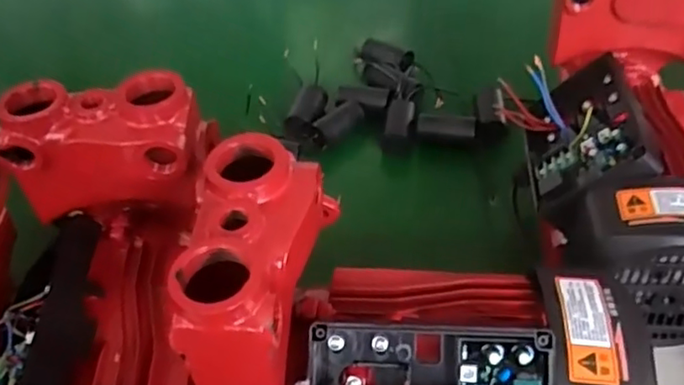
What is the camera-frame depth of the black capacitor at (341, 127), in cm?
63.6
